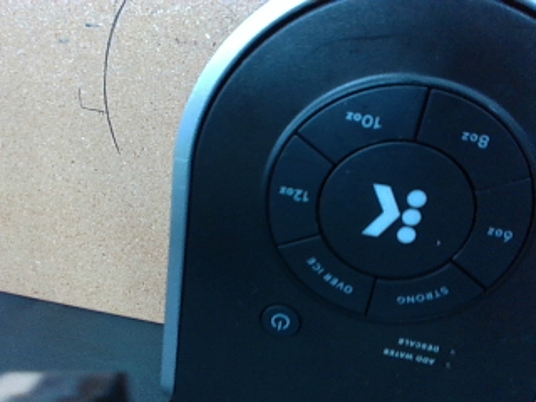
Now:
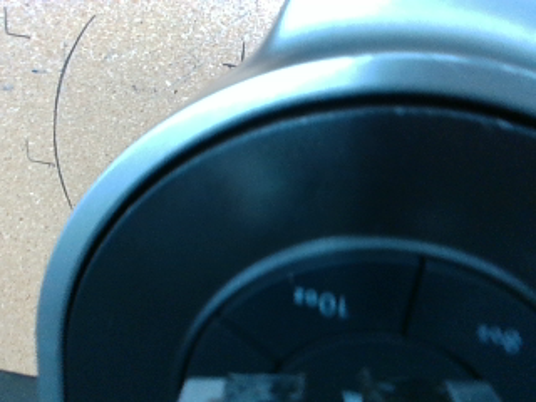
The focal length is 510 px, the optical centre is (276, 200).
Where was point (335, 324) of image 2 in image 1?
[372, 136]
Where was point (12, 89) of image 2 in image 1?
[67, 42]
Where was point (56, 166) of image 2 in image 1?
[105, 113]
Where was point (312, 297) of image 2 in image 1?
[358, 118]
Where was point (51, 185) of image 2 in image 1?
[100, 130]
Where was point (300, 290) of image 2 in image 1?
[350, 114]
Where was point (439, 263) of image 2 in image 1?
[442, 93]
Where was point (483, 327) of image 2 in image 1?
[468, 135]
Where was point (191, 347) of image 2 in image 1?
[281, 159]
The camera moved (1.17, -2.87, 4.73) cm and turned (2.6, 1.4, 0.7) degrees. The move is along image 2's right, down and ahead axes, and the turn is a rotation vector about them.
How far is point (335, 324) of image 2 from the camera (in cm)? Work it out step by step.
Match in image 1: (372, 136)
Lens distortion: small
Corrected for the turn = (372, 136) rotated by (-2.6, -1.4, -0.7) degrees = (358, 159)
Shift in y = 159 - 324 = -165 px
Pixels from centre = 159 - 200 = -41 px
Depth = (focal length × move down - pixels from centre × move ahead) / shift = (510 × (-2.87) - (-41) × 4.73) / (-165) = (-1463.7 - (-193.93)) / (-165) = -1269.77 / (-165) = 7.7 cm
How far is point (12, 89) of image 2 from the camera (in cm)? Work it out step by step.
Match in image 1: (67, 42)
Lens distortion: small
Corrected for the turn = (67, 42) rotated by (-2.6, -1.4, -0.7) degrees = (53, 68)
Shift in x = 53 - 12 = 41 px
Pixels from centre = 53 - 276 = -223 px
Depth = (focal length × move right - pixels from centre × move ahead) / shift = (510 × 1.17 - (-223) × 4.73) / 41 = (596.7 - (-1054.79)) / 41 = 1651.49 / 41 = 40.3 cm
